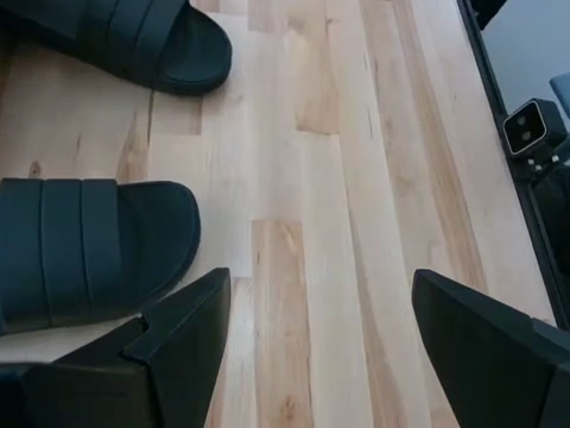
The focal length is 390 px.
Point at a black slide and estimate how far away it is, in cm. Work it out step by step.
Pixel: (59, 259)
Endpoints: (35, 179), (59, 326)
Span in the image = sqrt((59 - 35)^2 + (326 - 179)^2) = 149 px
True span: about 9.4 cm
Depth = focal length * true span / span in the image = 390 * 9.4 / 149 = 24.6 cm
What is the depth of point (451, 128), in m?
0.427
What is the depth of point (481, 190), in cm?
40.1
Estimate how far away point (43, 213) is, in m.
0.236
